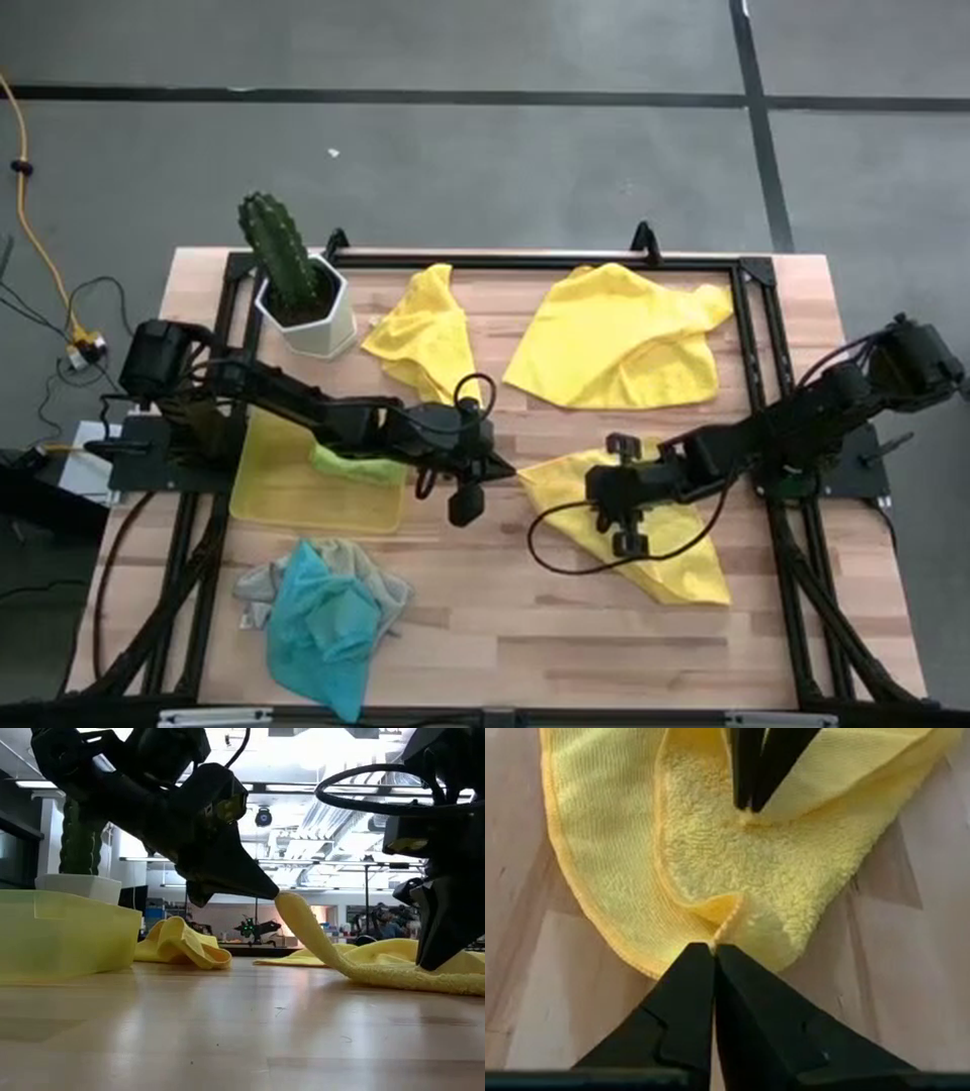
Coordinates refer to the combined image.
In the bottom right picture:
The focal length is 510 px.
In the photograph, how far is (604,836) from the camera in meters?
0.21

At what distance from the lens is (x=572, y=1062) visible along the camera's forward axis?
165mm

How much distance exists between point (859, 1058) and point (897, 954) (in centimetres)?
18.7

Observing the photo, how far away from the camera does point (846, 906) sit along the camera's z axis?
0.804ft

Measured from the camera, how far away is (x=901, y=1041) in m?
0.21

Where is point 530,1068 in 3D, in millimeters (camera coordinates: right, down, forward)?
(-65, 52, 165)

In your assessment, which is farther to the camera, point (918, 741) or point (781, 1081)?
point (918, 741)

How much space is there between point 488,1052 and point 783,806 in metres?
0.17

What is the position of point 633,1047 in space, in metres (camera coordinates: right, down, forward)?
(-0.012, 0.017, 0.063)

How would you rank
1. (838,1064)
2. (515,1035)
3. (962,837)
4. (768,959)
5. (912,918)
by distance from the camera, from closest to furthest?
1. (838,1064)
2. (515,1035)
3. (768,959)
4. (912,918)
5. (962,837)

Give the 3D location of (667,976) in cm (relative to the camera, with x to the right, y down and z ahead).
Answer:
(-1.1, 1.1, 8.8)

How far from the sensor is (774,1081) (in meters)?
0.07

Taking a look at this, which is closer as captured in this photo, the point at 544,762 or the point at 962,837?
the point at 544,762

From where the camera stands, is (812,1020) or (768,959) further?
(768,959)

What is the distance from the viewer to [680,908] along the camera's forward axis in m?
0.21

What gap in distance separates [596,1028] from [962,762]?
30.7cm

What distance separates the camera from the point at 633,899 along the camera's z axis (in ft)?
0.67

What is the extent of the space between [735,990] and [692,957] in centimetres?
1.6

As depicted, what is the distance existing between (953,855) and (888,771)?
5.9 centimetres

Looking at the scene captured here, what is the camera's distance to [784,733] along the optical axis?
0.742 feet

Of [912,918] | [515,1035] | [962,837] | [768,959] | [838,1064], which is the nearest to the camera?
[838,1064]

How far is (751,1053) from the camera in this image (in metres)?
0.08
